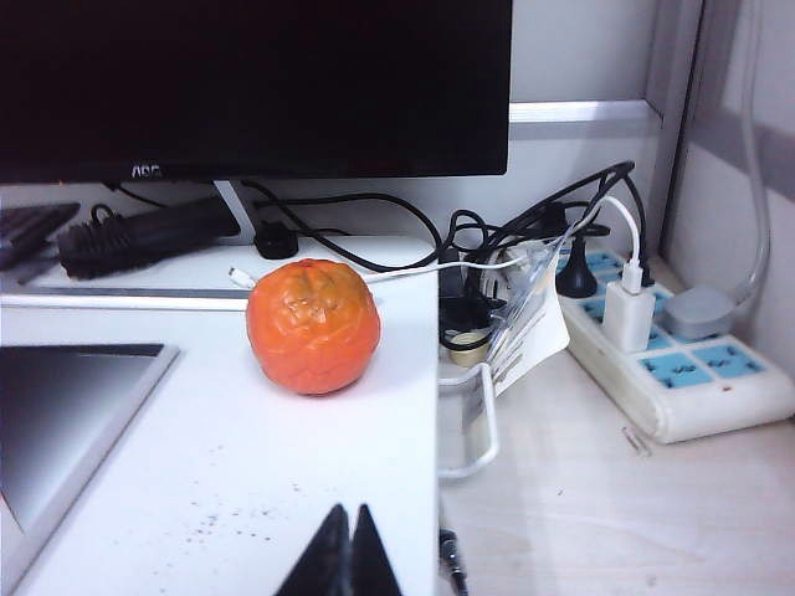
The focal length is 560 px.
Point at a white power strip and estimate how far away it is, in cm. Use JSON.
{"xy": [658, 360], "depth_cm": 38.0}
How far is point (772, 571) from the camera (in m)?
0.274
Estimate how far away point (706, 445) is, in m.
0.354
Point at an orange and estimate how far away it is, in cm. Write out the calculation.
Pixel: (312, 325)
Opposite edges: (283, 265), (345, 388)
Apparent size = sqrt((345 - 283)^2 + (388 - 265)^2) = 138 px
Real size: about 7.7 cm
Distance = focal length * real size / apparent size = 560 * 7.7 / 138 = 31.2 cm
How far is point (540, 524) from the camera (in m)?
0.305
